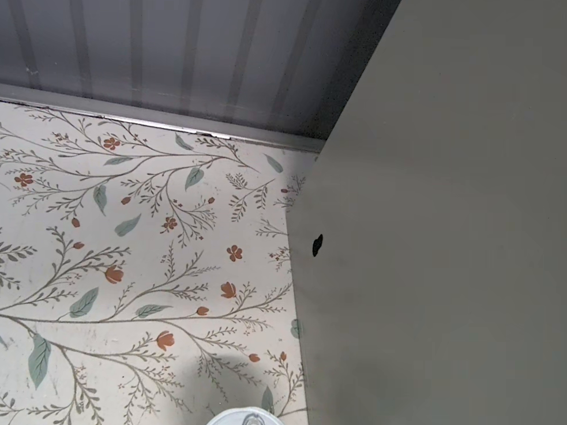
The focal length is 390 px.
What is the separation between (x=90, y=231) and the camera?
1.153 ft

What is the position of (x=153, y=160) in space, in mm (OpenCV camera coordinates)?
(-142, -51, 418)

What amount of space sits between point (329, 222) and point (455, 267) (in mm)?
146

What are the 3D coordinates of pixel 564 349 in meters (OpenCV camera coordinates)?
(0.095, 0.044, 0.137)

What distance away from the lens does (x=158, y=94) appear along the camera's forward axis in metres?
0.47

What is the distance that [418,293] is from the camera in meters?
0.21

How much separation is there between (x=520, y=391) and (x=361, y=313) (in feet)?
0.40

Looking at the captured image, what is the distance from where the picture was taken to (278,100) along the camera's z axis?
50.1cm

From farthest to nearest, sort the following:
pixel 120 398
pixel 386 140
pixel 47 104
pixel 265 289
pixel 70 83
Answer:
pixel 70 83
pixel 47 104
pixel 265 289
pixel 120 398
pixel 386 140

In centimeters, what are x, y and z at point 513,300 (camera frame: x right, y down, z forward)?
(9.0, 3.3, 15.9)

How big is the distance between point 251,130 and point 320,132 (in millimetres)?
101

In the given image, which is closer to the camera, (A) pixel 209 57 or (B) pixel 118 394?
(B) pixel 118 394

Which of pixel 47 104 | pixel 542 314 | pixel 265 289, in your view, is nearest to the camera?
pixel 542 314

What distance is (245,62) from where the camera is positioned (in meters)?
0.46

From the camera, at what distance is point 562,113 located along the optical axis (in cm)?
15.2

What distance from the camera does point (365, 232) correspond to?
27.0cm

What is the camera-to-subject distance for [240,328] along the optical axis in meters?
0.35

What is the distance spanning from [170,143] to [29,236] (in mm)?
173

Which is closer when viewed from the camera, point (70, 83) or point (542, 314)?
point (542, 314)

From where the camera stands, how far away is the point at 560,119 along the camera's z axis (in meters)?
0.15

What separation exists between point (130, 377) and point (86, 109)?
28.6 cm

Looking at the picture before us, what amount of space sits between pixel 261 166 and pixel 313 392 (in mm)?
246

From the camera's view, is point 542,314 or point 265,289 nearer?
point 542,314
